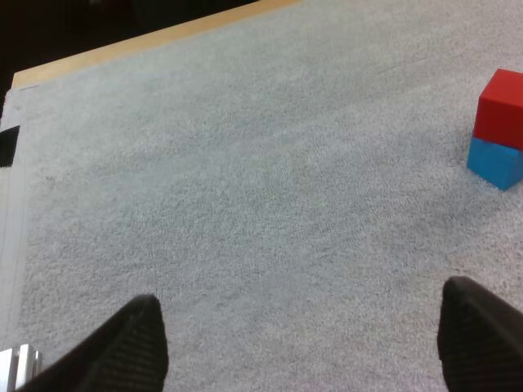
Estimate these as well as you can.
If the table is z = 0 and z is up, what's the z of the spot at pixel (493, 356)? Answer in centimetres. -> 20.8 centimeters.
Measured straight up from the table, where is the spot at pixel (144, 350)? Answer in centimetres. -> 20.9 centimeters.
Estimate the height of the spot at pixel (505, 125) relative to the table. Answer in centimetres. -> 4.8 centimeters.
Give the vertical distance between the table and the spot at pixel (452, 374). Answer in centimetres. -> 19.2 centimeters.
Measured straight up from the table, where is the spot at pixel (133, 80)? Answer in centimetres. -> 0.0 centimeters.
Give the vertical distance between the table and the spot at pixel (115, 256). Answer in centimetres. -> 0.0 centimeters.
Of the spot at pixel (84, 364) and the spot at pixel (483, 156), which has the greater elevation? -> The spot at pixel (84, 364).
